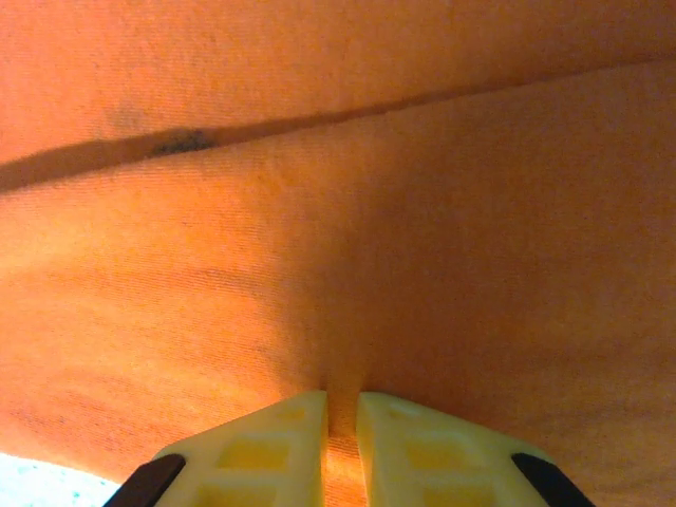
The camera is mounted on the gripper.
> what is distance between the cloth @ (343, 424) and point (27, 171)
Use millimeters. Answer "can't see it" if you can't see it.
102 mm
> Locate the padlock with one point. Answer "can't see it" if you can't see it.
can't see it
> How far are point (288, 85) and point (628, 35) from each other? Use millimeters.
56 mm
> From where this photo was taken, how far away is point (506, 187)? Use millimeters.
74 mm
